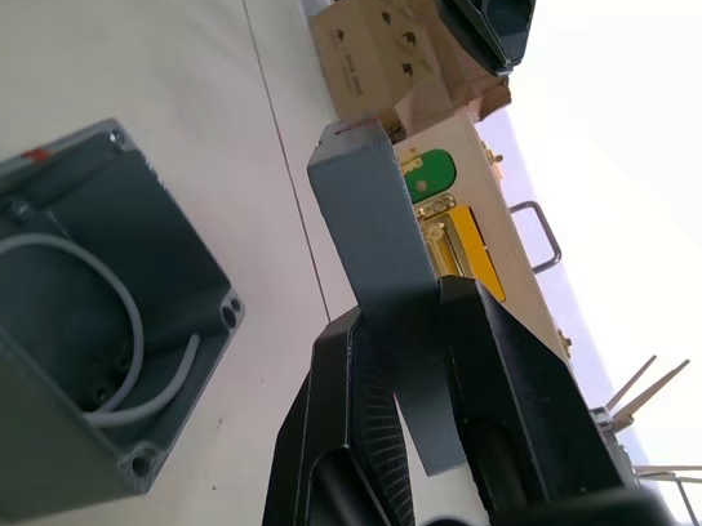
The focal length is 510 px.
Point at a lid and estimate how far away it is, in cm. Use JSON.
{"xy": [382, 257], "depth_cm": 8.8}
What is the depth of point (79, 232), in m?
0.146
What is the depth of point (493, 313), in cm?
7.7
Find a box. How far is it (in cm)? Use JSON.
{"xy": [71, 310], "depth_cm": 13.4}
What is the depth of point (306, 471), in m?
0.063
